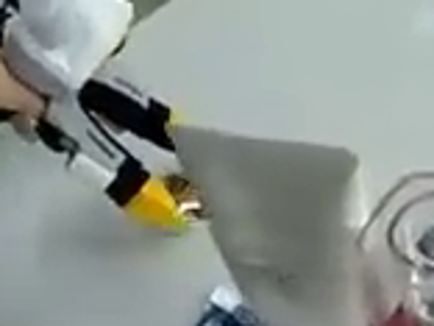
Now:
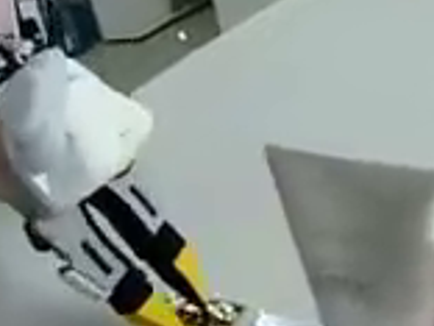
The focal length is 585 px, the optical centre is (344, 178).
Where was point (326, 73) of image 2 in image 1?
[288, 26]
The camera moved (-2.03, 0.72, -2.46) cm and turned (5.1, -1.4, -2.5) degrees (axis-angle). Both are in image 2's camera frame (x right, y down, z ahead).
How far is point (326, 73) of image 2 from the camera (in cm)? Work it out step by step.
In image 1: (288, 26)
Lens distortion: too large to triangulate
Depth ≈ 71.5 cm
